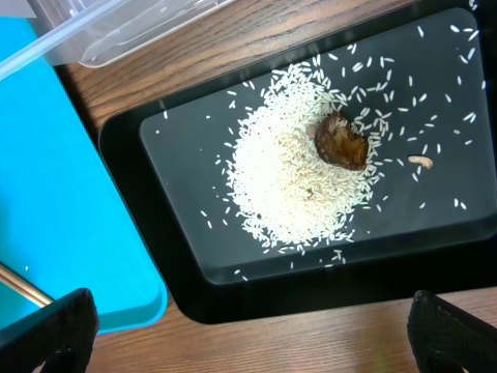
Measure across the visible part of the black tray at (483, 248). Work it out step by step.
Actual span ≈ 19.3 cm
Edges: (312, 43), (347, 304)
Span in pixels = sqrt((347 - 312)^2 + (304 - 43)^2) = 263 px
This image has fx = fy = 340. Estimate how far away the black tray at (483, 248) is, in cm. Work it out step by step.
Depth = focal length * actual span / span in pixels = 340 * 19.3 / 263 = 25.0 cm
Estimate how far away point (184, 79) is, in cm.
25.4
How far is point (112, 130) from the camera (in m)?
0.248
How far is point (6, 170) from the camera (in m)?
0.316
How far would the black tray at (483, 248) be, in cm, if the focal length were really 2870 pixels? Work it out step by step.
Depth = focal length * actual span / span in pixels = 2870 * 19.3 / 263 = 210.6 cm
